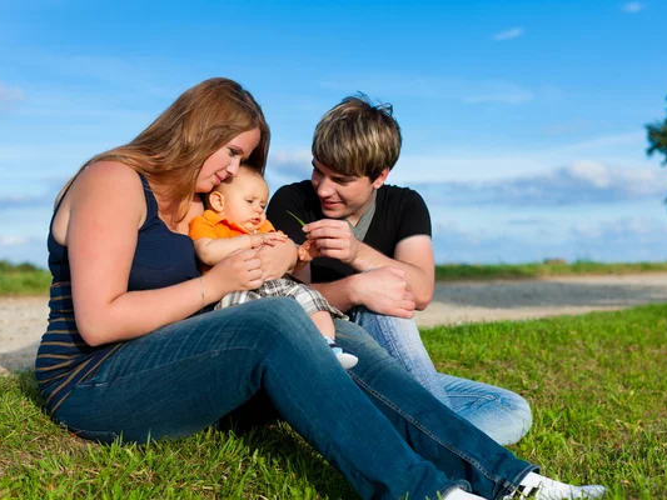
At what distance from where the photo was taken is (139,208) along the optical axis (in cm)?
305

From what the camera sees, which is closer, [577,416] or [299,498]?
[299,498]

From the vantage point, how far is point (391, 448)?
2.65 metres

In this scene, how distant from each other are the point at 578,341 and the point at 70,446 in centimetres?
539

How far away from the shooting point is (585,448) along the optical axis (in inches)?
178

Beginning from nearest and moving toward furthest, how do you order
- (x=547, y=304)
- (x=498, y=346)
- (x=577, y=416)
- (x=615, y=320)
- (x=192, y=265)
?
(x=192, y=265) < (x=577, y=416) < (x=498, y=346) < (x=615, y=320) < (x=547, y=304)

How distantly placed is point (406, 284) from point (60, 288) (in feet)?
5.50

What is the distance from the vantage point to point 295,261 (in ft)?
12.8

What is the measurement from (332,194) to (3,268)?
1091 cm

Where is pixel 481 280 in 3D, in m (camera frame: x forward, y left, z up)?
(15.27, -2.97, -0.62)

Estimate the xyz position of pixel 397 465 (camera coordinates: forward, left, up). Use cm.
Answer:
(263, -22, -75)

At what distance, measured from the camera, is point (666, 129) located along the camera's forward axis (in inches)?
515

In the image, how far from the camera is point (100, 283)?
2.87m

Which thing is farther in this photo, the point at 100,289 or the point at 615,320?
the point at 615,320

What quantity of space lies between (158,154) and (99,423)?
1163mm

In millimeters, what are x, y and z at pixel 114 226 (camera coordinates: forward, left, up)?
(2912, 839, 89)

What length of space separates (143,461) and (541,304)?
10066mm

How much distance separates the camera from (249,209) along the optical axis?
383 cm

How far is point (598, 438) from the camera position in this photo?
4.91 meters

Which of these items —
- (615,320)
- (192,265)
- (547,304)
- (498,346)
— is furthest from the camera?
(547,304)

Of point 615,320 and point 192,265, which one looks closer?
point 192,265

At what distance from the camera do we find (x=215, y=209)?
3.82m

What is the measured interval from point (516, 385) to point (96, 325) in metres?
3.80
